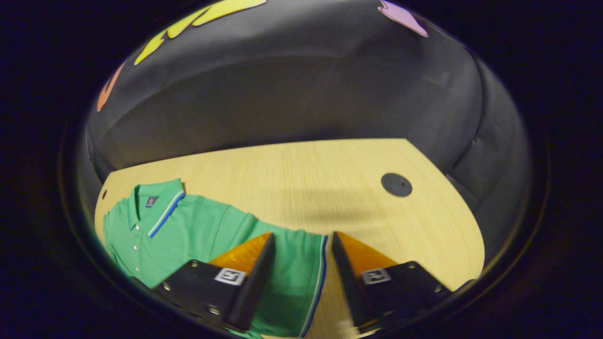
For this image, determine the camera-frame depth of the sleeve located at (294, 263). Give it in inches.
It's roughly 4.7 in from the lens.
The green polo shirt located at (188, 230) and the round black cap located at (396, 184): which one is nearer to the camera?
The green polo shirt is closest.
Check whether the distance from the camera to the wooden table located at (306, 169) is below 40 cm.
Yes
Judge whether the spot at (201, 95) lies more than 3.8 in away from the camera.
Yes
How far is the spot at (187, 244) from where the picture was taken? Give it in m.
Roughly 0.120 m from the viewpoint.
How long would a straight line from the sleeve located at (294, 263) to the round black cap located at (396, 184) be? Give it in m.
~0.183 m
